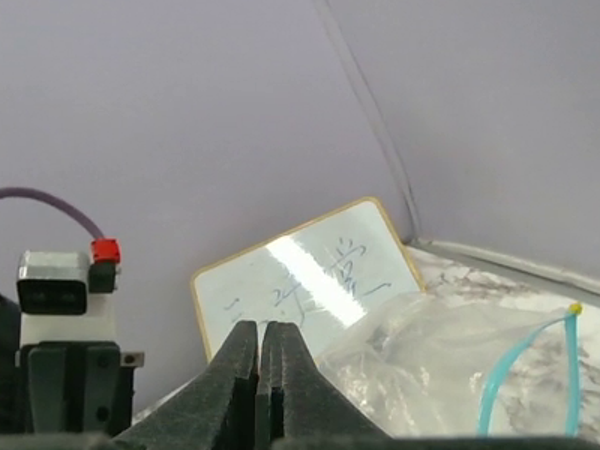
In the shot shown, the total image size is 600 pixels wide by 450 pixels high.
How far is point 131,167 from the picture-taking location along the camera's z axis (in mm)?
836

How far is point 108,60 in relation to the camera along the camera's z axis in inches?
31.69

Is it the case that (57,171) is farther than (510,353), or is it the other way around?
(57,171)

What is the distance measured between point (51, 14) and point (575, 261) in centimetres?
73.1

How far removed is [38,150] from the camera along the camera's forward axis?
2.577 ft

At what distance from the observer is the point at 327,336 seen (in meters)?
0.751

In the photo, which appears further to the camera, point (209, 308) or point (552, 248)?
point (209, 308)

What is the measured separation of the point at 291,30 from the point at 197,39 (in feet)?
0.478

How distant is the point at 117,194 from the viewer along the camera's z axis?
0.834 m

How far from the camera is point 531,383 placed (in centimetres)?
58.8

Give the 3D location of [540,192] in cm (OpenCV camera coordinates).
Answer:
(28.8, -3.8, 71.1)

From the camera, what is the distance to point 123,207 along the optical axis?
2.758 feet

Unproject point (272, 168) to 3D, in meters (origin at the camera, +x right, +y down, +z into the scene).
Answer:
(-0.043, -0.086, 0.918)

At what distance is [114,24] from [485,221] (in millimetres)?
579

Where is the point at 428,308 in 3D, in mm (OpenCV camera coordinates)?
(127, 83, 583)

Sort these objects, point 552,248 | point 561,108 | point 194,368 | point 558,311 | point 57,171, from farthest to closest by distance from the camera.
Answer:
point 194,368
point 57,171
point 552,248
point 561,108
point 558,311

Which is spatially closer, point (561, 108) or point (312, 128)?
point (561, 108)

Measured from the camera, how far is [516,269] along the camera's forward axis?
0.796 metres

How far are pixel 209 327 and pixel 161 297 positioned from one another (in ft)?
0.370

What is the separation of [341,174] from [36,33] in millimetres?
482

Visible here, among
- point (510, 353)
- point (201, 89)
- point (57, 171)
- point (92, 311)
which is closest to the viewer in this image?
point (92, 311)

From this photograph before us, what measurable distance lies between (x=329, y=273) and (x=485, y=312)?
0.929 ft

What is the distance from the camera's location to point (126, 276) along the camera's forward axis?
85.7 cm
